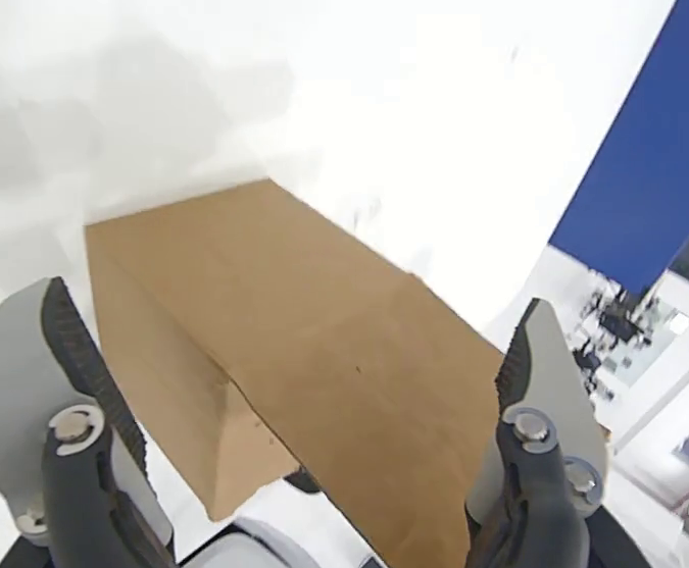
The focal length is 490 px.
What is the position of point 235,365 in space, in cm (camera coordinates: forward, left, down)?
(12.9, 2.9, 2.2)

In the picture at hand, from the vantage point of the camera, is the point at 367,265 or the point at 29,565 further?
the point at 367,265

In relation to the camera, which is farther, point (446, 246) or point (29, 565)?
point (446, 246)

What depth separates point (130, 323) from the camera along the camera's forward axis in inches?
6.21

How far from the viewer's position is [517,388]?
0.341 feet

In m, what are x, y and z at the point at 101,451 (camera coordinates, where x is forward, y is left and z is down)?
(0.076, 0.039, 0.027)

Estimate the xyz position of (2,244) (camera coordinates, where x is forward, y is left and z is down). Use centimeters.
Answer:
(14.1, 10.2, -1.2)

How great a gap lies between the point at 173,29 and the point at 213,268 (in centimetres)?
7.2

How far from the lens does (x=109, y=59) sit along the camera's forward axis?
0.134m

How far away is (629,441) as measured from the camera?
7231 millimetres

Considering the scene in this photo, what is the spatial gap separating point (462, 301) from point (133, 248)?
41.2 cm

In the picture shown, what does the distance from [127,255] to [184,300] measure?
28mm

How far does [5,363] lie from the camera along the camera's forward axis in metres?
0.085

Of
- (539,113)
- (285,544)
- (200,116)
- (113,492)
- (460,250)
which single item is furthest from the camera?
(285,544)

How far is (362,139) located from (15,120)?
0.503ft

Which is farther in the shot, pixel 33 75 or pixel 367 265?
pixel 367 265

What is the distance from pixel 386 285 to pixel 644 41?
46.1cm

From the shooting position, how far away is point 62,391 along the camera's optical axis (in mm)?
85

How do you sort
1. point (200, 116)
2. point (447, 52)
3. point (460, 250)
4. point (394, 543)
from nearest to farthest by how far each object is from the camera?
point (394, 543), point (200, 116), point (447, 52), point (460, 250)

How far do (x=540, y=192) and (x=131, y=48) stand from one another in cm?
44.6

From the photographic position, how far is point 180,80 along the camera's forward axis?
0.154 m

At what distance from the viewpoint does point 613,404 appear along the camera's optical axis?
7248 millimetres

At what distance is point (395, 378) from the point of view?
0.141 meters
